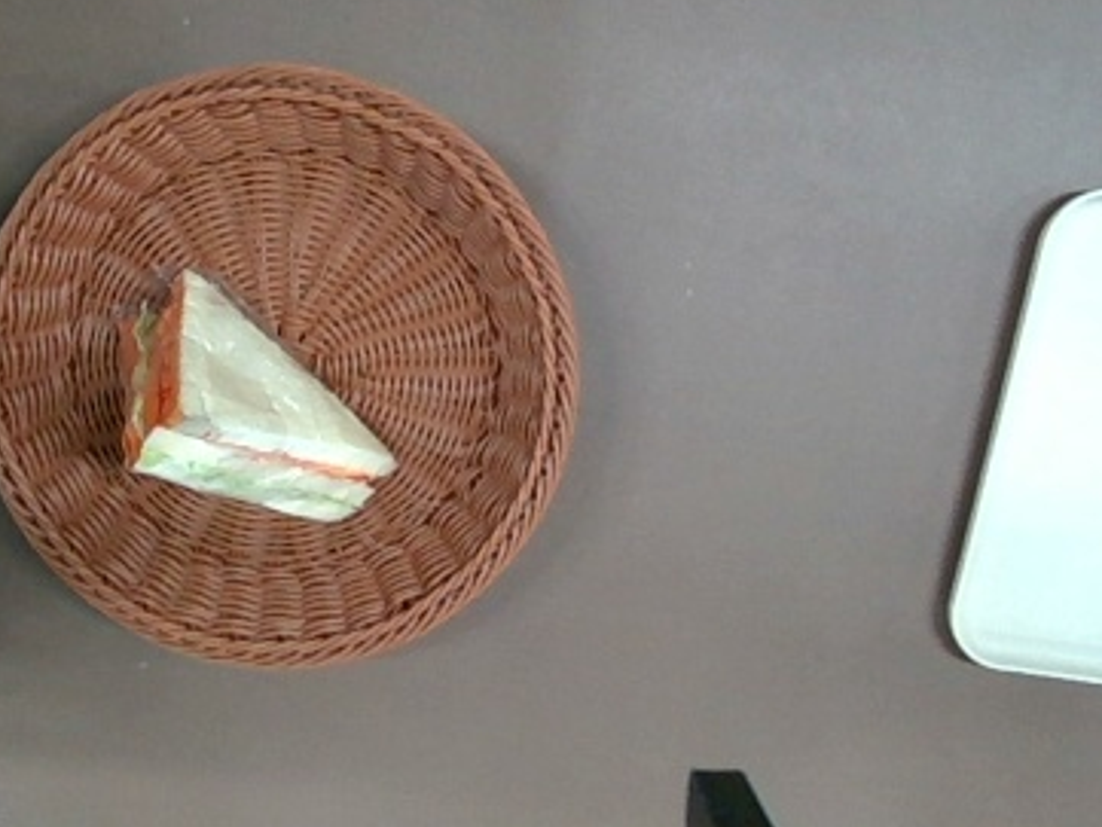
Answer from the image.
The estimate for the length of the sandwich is 131mm.
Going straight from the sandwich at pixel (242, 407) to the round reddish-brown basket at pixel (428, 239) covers 139mm.
